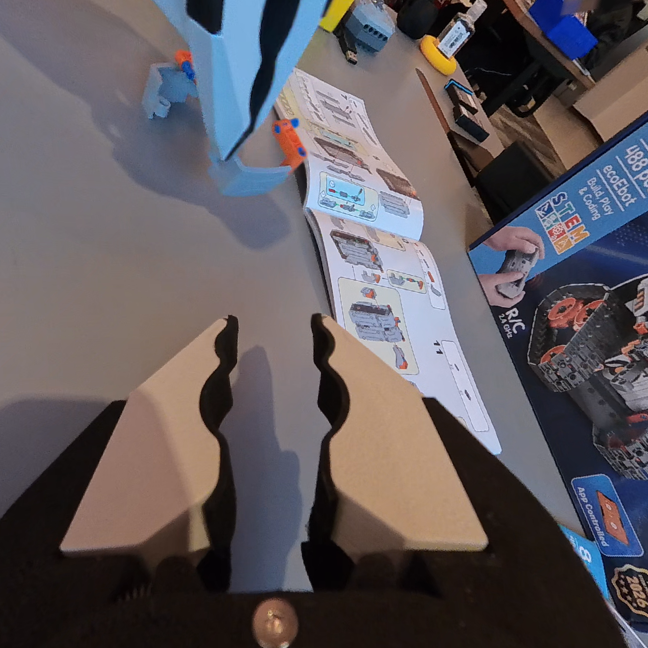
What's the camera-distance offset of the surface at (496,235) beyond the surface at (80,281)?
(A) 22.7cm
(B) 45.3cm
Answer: A
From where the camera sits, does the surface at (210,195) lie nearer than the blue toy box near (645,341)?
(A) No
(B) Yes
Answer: B
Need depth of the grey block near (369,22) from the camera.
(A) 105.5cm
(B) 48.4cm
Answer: B
